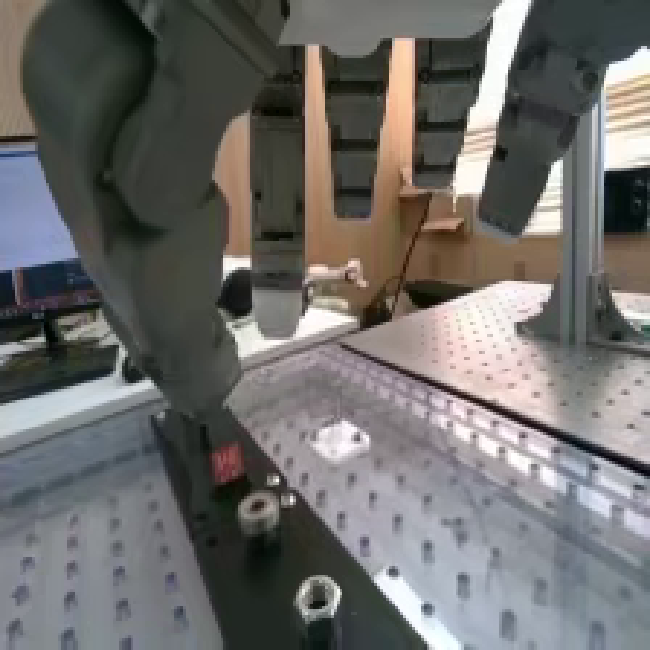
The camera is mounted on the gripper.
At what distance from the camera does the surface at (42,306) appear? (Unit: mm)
Around 923 millimetres.
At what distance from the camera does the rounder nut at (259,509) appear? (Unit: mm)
Around 233 millimetres.
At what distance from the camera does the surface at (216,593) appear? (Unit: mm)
Around 202 millimetres.
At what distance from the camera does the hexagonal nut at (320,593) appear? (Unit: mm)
Around 173 millimetres.
